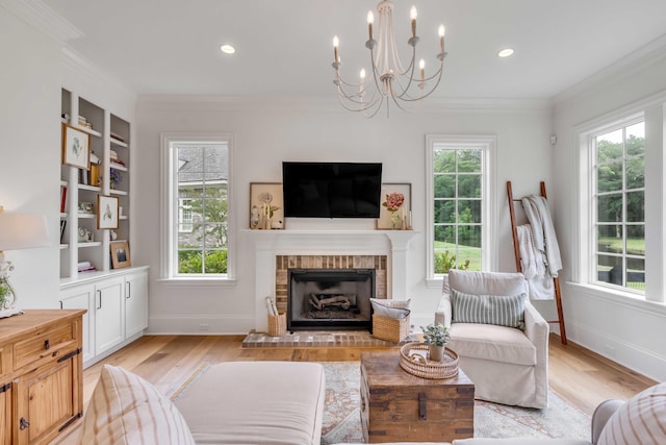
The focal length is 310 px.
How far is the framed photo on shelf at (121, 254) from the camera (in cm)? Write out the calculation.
Opposite edges: (120, 240), (120, 268)
Physical span ≈ 31.2 cm
Span in the image = 268 - 240 = 28 px
Depth = focal length · physical span / span in the image = 310 · 31.2 / 28 = 345.4 cm
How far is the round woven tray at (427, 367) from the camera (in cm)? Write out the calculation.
Opposite edges: (399, 355), (459, 367)
Physical span ≈ 32.2 cm
Span in the image = √((459 - 399)² + (367 - 355)²) = 61 px
Depth = focal length · physical span / span in the image = 310 · 32.2 / 61 = 163.6 cm
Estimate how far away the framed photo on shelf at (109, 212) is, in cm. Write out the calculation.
Opposite edges: (108, 195), (107, 229)
Physical span ≈ 34.5 cm
Span in the image = √((108 - 107)² + (229 - 195)²) = 34 px
Depth = focal length · physical span / span in the image = 310 · 34.5 / 34 = 314.6 cm
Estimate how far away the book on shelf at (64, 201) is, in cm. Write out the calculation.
Opposite edges: (64, 186), (62, 212)
Physical span ≈ 23.1 cm
Span in the image = √((64 - 62)² + (212 - 186)²) = 26 px
Depth = focal length · physical span / span in the image = 310 · 23.1 / 26 = 275.4 cm
